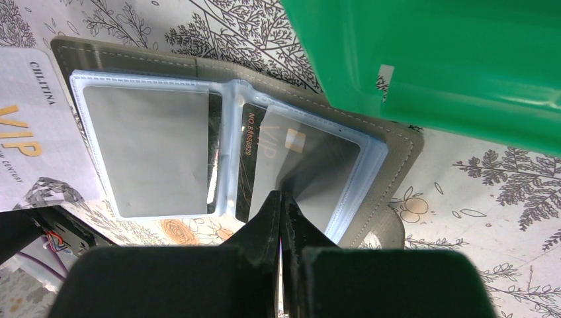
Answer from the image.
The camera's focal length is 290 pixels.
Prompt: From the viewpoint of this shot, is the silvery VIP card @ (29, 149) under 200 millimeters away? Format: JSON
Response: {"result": true}

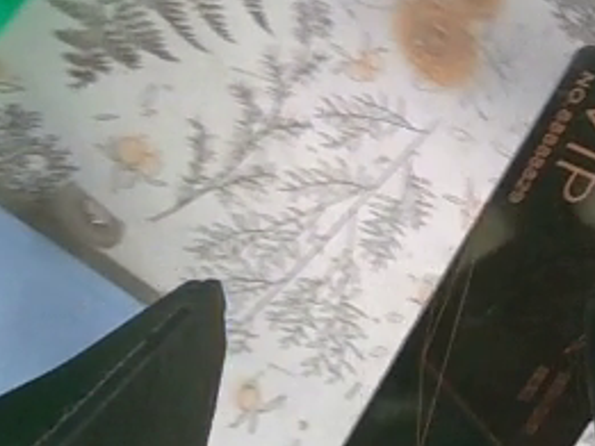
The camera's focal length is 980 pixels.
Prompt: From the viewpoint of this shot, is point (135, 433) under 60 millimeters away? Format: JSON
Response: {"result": false}

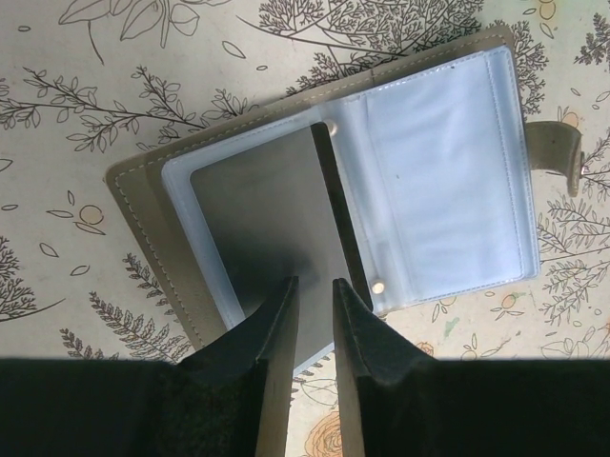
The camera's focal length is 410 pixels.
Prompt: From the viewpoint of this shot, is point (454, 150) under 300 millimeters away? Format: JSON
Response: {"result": true}

